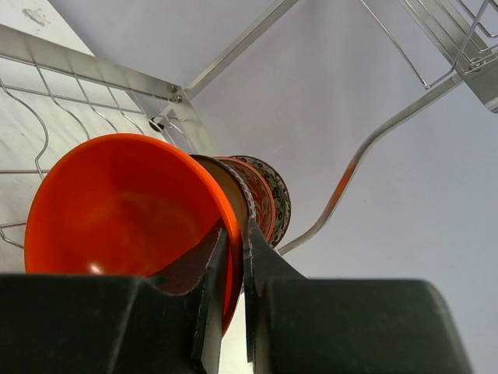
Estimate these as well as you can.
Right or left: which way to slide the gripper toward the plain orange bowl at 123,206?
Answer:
left
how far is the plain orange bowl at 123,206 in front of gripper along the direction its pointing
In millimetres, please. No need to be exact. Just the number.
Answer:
18
